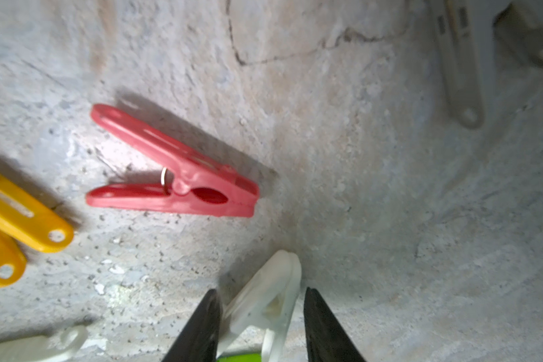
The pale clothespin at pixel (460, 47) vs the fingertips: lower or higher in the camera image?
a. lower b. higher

b

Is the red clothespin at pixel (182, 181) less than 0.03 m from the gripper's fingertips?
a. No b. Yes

a

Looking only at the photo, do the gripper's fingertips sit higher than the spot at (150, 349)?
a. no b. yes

b

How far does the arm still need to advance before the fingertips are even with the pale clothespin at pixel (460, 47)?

1.6 cm

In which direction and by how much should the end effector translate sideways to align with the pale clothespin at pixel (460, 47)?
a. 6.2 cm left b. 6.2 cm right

b

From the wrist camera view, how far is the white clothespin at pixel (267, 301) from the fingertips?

0.5 cm

